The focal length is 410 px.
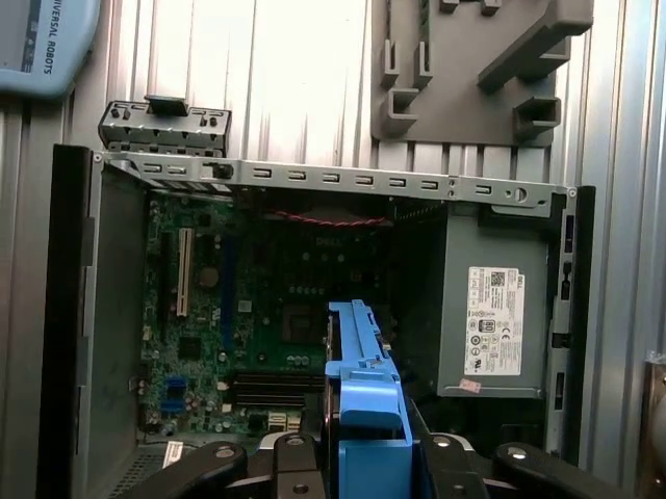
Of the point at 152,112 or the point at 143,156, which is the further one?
the point at 152,112

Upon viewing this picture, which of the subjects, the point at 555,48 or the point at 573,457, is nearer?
the point at 573,457

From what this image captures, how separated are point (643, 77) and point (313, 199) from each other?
45.2 centimetres

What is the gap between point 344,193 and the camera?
0.898 feet

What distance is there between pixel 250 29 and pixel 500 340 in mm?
386

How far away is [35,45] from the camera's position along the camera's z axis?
1.248ft

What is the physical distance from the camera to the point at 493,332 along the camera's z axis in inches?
11.58

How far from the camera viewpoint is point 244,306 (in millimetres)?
414

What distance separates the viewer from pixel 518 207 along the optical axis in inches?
11.07

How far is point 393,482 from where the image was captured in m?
0.112

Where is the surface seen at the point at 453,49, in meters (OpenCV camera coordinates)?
(0.130, -0.223, 0.442)

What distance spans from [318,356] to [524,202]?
24.7 centimetres

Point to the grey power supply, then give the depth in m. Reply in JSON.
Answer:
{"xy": [494, 311], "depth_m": 0.294}

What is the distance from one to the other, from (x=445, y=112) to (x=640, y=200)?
0.827ft

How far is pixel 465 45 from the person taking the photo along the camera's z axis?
44.3 cm

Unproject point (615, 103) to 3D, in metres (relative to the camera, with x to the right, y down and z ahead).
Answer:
(0.326, -0.175, 0.469)

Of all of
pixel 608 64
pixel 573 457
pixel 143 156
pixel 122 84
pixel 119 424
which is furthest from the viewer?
pixel 608 64

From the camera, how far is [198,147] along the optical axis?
30.2 cm
